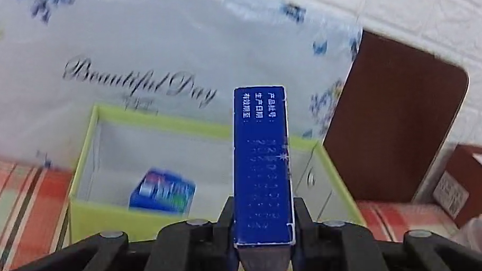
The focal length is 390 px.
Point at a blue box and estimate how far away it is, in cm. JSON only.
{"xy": [262, 171], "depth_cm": 11.4}
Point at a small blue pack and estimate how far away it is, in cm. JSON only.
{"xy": [162, 189], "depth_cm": 38.1}
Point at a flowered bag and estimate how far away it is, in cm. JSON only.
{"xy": [145, 49], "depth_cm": 40.2}
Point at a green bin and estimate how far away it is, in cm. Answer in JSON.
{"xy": [124, 211], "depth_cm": 29.6}
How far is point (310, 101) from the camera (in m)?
0.481
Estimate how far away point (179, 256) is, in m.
0.084
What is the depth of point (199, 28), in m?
0.407
